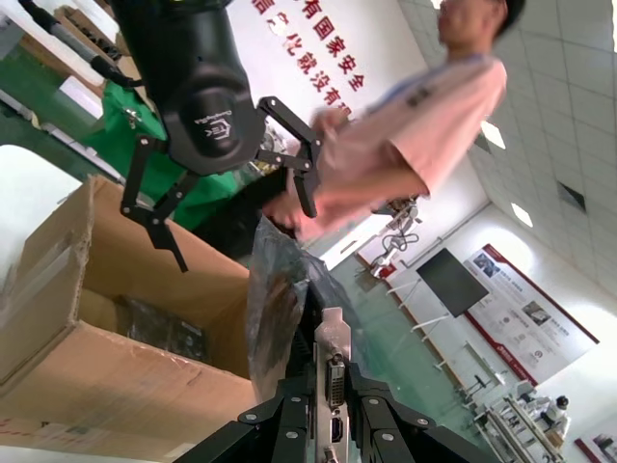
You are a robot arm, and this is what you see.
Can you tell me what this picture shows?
It shows a tilted view of a workspace where a gripper holds a metal-bracketed part near an open cardboard box, with another black robot gripper and a person nearby.
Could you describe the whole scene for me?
The view is tilted, with a black gripper at the bottom holding a part with a metal bracket beside an open cardboard box and some clear plastic wrapping. Another black robot gripper hangs above the box, and a person in a pink shirt stands behind it. The room has white walls with red Chinese lettering, a green floor, a dark screen and a large poster.
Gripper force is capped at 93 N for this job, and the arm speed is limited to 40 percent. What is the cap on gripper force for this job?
The gripper force is capped at 93 N.
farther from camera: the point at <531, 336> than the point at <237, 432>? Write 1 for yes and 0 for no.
1
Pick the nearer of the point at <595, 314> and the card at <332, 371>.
The card at <332, 371> is the nearer one.
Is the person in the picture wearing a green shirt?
No, the person's shirt is pink.
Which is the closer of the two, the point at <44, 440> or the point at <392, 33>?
The point at <44, 440>.
